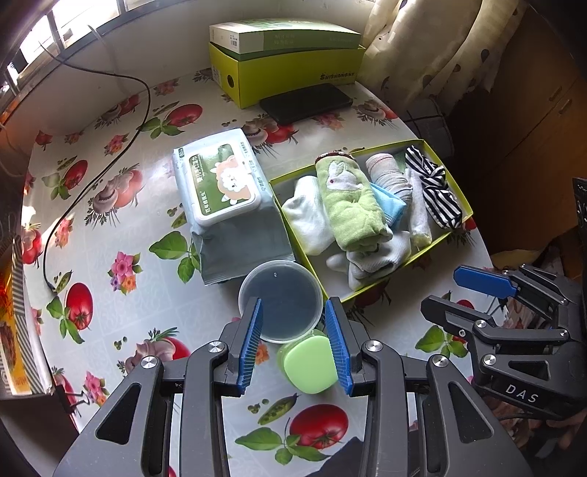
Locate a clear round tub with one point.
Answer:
(281,301)

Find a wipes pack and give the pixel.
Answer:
(224, 187)

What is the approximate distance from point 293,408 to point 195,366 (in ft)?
0.643

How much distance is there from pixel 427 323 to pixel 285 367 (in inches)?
7.88

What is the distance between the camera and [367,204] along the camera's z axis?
0.212 m

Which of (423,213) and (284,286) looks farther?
(423,213)

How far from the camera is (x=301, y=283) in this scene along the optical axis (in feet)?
0.623

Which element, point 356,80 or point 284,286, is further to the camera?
point 356,80

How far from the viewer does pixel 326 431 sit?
195 mm

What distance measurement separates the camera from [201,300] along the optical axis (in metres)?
0.230

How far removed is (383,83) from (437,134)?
355mm

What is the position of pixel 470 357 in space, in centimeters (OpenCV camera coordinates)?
(27.4, 17.1, 23.3)

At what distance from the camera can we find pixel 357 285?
0.224m

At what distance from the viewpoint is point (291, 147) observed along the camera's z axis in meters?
0.308

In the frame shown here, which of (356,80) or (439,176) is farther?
(356,80)

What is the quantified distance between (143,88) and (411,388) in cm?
59.6

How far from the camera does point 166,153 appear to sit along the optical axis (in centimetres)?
28.7

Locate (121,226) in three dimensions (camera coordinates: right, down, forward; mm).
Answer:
(-233, -27, 244)

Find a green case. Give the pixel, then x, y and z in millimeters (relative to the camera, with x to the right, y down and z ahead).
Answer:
(310, 367), at (15, 99, 166)

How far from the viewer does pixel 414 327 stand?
0.798 ft
